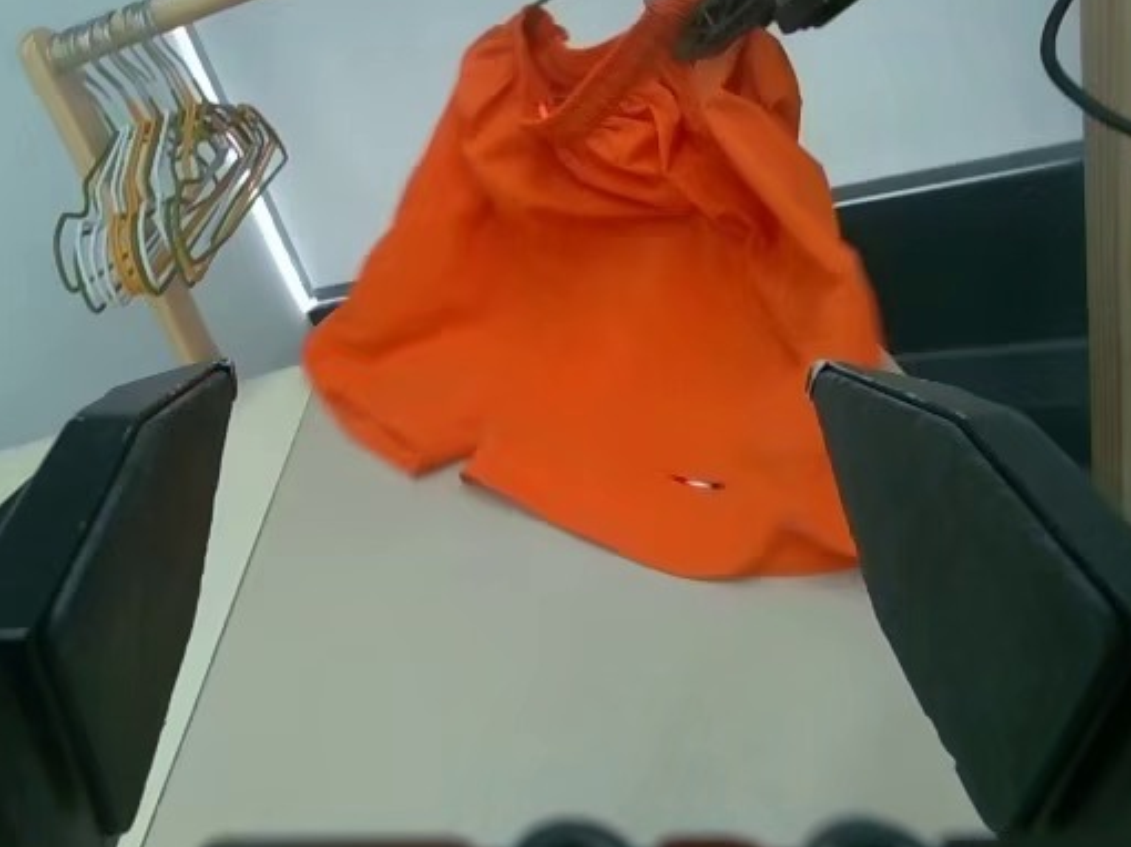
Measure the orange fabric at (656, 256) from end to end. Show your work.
Real span ≈ 26.8 cm
Edge pixels: (552, 522), (741, 43)
Apparent span = sqrt((741 - 552)^2 + (522 - 43)^2) = 515 px
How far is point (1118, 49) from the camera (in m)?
0.540
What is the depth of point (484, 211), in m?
0.527
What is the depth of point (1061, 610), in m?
0.064
